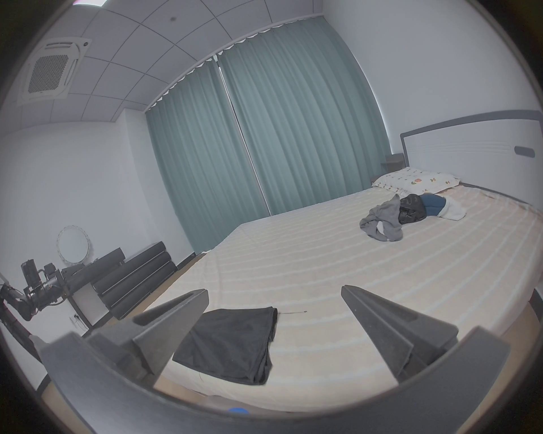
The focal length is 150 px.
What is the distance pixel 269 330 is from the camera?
0.331m

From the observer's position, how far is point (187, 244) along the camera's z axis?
2374mm

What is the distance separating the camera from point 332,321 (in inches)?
12.14

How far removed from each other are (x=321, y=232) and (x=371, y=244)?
308 mm

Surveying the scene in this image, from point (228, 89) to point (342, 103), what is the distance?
1.438 metres

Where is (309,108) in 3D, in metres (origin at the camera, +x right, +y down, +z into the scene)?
(0.439, -1.254, 1.422)

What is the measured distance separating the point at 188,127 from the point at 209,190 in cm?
101.4

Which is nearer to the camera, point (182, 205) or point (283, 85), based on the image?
point (283, 85)

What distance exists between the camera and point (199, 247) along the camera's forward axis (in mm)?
2407

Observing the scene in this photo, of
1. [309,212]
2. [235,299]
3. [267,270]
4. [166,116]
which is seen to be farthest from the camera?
[166,116]

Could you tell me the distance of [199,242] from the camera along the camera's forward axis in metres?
2.375

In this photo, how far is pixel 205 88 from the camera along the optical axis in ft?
5.037

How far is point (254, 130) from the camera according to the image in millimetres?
1627

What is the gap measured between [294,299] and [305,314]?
0.233 feet

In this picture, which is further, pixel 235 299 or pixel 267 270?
pixel 267 270

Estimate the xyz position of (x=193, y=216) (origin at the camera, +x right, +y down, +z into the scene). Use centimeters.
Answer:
(-125.4, -2.4, 221.1)

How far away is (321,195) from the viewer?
5.642 ft

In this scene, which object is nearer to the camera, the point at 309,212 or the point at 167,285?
the point at 309,212

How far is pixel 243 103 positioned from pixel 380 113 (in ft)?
5.505

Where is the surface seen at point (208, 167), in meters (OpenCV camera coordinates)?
(-0.880, -0.709, 1.902)

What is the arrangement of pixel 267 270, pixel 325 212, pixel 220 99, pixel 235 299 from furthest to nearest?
pixel 220 99 > pixel 325 212 > pixel 267 270 > pixel 235 299

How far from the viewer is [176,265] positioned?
204.9 centimetres

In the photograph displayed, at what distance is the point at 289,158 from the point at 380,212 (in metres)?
1.319
